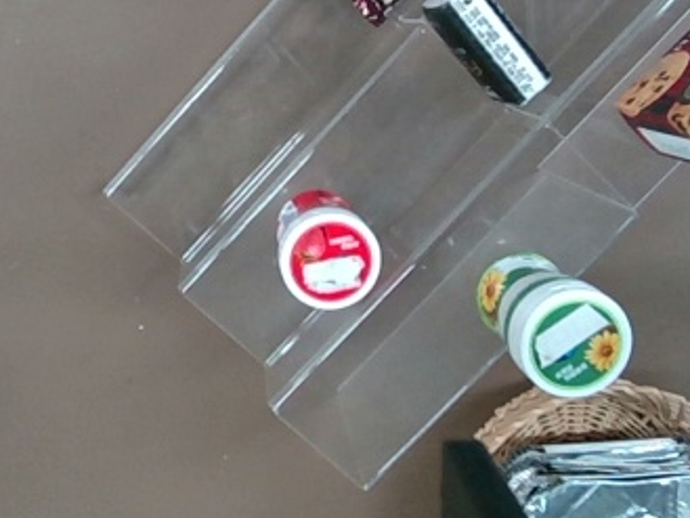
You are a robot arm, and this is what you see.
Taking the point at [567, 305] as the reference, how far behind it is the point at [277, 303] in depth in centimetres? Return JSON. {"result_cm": 21.9}
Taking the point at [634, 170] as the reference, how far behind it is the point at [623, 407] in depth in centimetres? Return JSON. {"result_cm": 16.3}
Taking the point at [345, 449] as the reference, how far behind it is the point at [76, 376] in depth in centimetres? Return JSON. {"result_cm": 8.6}
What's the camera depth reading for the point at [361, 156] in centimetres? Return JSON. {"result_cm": 60.7}
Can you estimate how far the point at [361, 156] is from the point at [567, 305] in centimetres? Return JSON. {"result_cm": 26.1}
